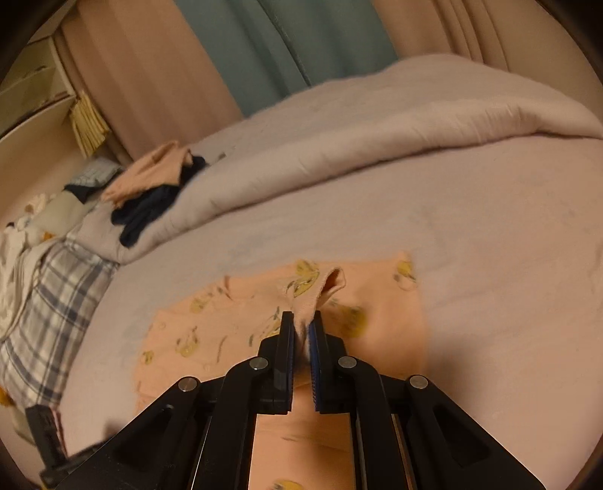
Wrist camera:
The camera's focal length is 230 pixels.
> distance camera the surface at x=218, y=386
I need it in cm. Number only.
7.0
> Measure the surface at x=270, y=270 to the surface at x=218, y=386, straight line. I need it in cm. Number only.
18.5
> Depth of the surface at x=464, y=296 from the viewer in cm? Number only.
15.2
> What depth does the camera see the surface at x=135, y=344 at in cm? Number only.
25.3
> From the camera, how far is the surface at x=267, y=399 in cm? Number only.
7.0
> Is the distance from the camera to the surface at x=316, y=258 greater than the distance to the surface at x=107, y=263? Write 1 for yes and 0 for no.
0
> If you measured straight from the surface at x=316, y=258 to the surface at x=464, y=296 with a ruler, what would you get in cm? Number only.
14.6
